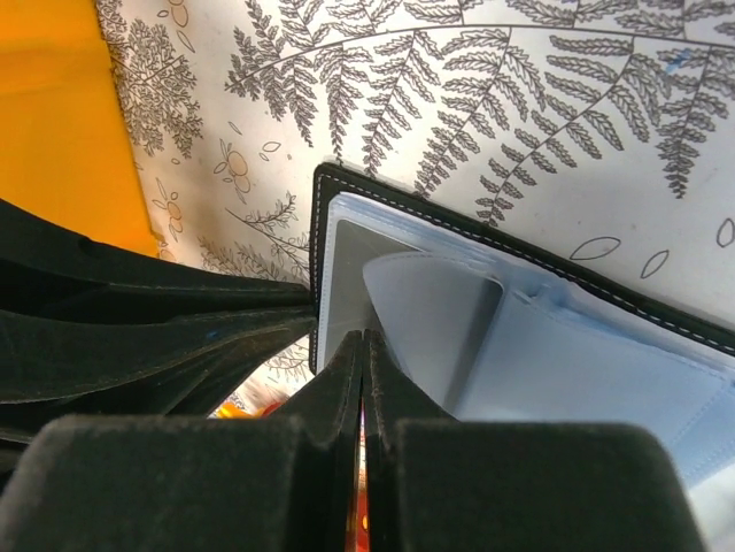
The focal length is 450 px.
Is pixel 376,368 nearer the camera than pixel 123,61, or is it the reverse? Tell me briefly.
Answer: The nearer one is pixel 376,368.
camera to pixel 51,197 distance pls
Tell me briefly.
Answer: I'd estimate 184 millimeters.
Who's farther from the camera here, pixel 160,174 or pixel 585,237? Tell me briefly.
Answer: Pixel 160,174, I'd say.
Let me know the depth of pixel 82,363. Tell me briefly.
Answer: It's roughly 108 millimeters from the lens.
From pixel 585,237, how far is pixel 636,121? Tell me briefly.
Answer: Approximately 29 millimeters.
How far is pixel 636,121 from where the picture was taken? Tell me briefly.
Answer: That's 94 millimeters.
